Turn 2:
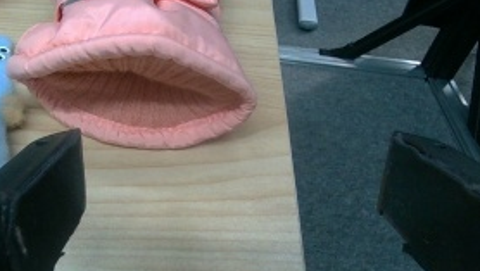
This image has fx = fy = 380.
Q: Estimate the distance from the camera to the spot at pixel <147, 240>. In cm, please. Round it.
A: 13 cm.
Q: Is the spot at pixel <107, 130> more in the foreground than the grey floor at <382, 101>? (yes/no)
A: Yes.
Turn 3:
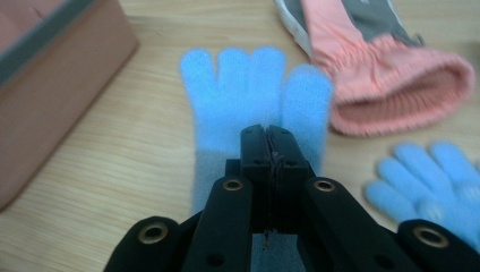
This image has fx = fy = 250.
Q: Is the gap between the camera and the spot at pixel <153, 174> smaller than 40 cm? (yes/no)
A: Yes.
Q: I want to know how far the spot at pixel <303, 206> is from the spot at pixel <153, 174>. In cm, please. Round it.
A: 16 cm.
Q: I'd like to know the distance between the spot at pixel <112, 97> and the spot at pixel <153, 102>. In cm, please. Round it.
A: 5 cm.
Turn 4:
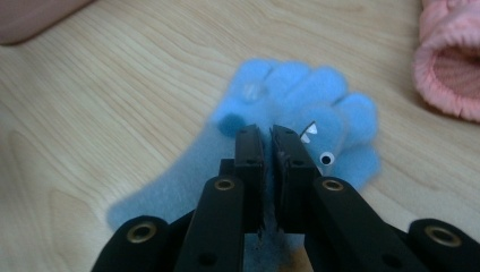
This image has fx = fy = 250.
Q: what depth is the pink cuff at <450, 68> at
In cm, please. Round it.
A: 11 cm.
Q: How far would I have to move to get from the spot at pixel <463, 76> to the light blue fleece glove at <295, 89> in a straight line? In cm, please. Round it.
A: 8 cm.
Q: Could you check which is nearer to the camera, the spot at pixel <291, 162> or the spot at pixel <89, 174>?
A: The spot at pixel <291, 162>.
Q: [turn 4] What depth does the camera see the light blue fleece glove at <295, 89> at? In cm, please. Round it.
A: 13 cm.
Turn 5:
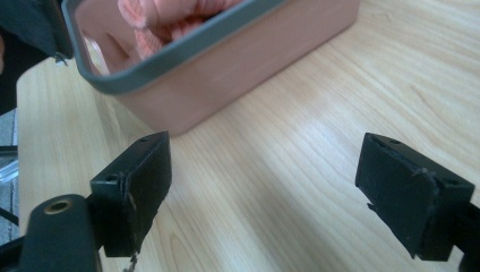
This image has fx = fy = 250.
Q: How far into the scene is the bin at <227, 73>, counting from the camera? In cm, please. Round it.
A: 20 cm.
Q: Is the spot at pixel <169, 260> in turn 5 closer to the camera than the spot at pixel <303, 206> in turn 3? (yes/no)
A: No.
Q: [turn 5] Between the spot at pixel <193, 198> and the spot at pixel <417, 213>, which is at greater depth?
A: The spot at pixel <193, 198>.
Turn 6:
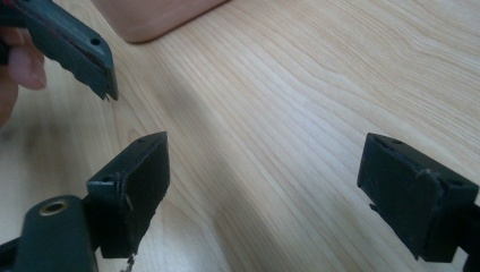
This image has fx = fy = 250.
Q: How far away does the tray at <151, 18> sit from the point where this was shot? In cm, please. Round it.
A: 19 cm.
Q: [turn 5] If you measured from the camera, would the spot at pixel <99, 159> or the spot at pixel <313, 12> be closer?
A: The spot at pixel <313, 12>.
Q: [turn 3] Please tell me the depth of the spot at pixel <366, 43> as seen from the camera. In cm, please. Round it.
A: 20 cm.
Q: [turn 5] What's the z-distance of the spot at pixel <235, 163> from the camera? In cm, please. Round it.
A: 20 cm.
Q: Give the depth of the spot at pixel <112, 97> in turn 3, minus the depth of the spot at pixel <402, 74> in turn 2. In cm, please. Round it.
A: -103 cm.
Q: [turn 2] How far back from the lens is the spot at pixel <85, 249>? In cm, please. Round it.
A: 12 cm.
